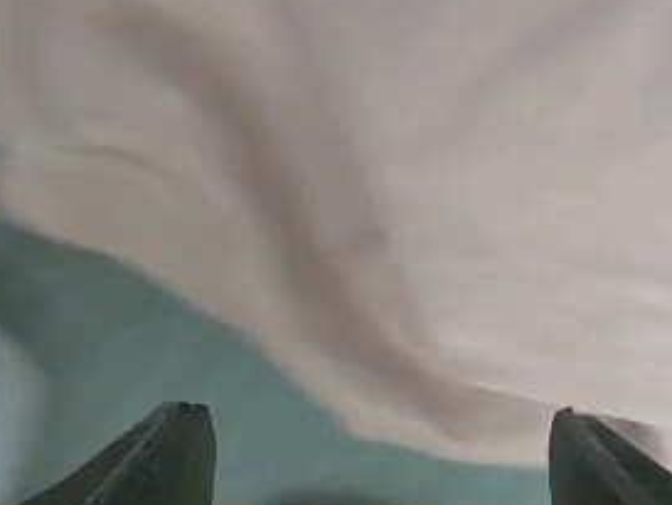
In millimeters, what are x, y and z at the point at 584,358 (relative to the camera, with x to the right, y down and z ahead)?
(58, 25, 220)

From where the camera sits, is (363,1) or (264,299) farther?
(264,299)

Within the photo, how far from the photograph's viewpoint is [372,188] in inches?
8.57

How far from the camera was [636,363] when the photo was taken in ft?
0.712

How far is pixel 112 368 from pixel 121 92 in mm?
99

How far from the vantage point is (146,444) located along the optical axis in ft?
0.407

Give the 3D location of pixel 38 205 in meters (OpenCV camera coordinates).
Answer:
(-0.071, -0.011, 0.237)

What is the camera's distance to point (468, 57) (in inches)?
8.18

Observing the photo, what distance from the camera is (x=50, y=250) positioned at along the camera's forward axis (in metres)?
0.280

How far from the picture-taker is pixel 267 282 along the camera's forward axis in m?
0.246

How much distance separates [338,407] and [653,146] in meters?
0.102

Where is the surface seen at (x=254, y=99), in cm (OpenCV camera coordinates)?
(-1.9, -3.5, 22.9)

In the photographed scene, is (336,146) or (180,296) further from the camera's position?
(180,296)

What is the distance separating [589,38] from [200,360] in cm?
14.4

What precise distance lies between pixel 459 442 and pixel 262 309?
0.203 ft

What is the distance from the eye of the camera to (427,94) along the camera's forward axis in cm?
21.1

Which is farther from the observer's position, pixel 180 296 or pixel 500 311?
pixel 180 296

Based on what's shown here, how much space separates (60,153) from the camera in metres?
0.230

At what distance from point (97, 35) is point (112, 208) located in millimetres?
41

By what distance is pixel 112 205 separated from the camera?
0.240 metres

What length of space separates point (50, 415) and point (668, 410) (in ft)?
0.617
